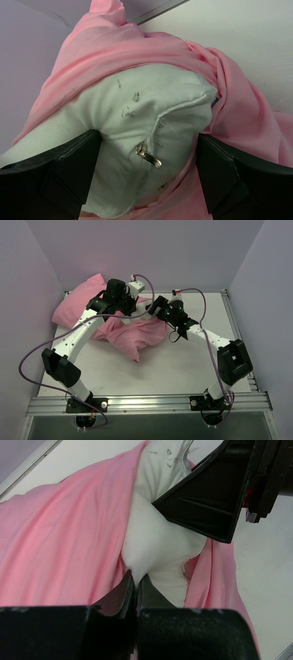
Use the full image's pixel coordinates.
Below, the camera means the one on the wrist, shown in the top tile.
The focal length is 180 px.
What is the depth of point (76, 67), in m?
0.139
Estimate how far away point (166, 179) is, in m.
0.123
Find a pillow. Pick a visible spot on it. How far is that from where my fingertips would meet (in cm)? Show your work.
Where the fingertips would meet: at (141, 132), depth ≈ 14.9 cm
Pillow: at (137, 110), depth ≈ 10.9 cm
Ahead = object depth − fingertip depth = 10.9 − 14.9 = -4.0 cm
Right of the fingertips ≈ -0.2 cm
Down from the fingertips ≈ -1.9 cm
Distance = √(ahead² + right² + down²) = √((-4.0)² + (-0.2)² + (-1.9)²) = 4.4 cm
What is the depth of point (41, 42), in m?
0.619
